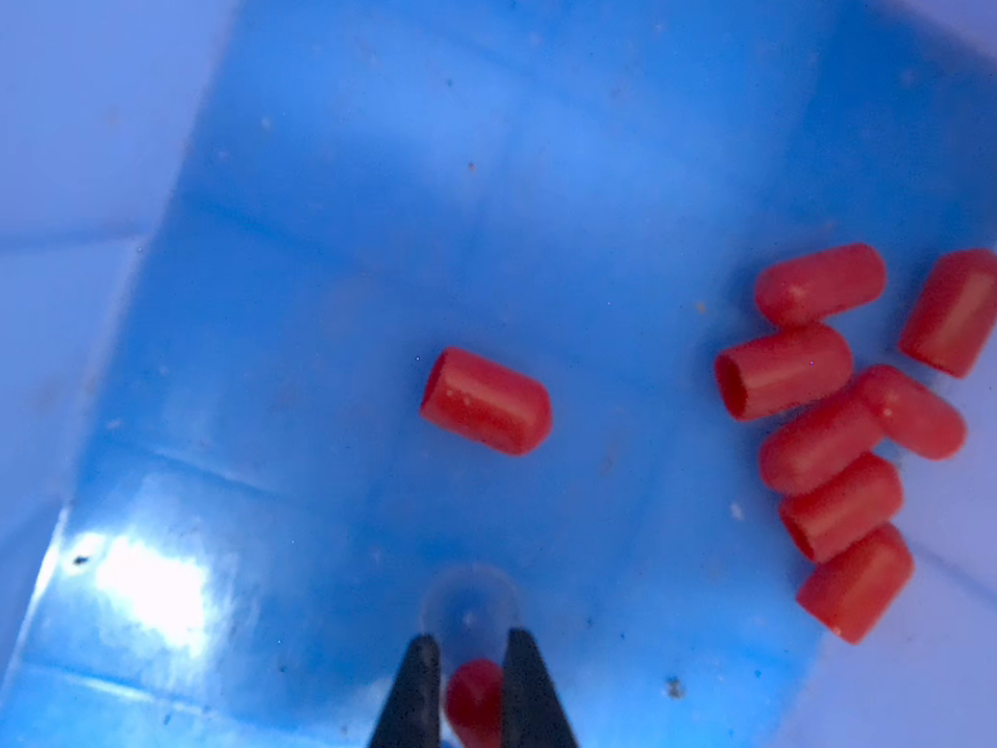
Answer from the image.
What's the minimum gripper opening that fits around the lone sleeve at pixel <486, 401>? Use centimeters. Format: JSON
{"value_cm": 1.1}

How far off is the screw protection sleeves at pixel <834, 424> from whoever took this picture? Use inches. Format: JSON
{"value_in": 4.1}

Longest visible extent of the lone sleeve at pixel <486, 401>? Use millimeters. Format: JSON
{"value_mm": 20}

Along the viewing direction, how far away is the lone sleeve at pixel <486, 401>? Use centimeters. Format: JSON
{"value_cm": 9.5}

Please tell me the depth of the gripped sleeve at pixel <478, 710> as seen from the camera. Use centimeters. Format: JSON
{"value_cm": 10.0}

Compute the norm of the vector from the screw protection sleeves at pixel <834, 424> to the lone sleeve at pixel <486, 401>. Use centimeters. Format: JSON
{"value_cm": 5.7}

